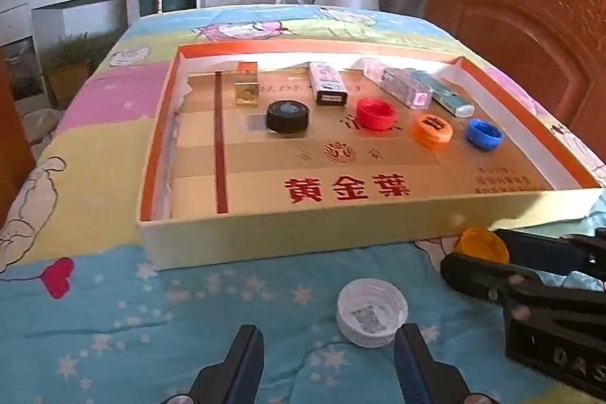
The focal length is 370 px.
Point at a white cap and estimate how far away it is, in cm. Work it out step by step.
Location: (372, 308)
Endpoints: (372, 278), (372, 347)
Apparent size = 347 - 278 = 69 px
Physical size ≈ 3.1 cm
Depth = focal length × physical size / apparent size = 370 × 3.1 / 69 = 16.6 cm
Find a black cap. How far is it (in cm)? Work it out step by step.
Location: (283, 114)
Endpoints: (266, 116), (308, 116)
Apparent size = 308 - 266 = 42 px
Physical size ≈ 2.8 cm
Depth = focal length × physical size / apparent size = 370 × 2.8 / 42 = 24.7 cm
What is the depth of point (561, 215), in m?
0.22
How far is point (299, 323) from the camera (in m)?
0.16
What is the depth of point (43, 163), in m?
0.20
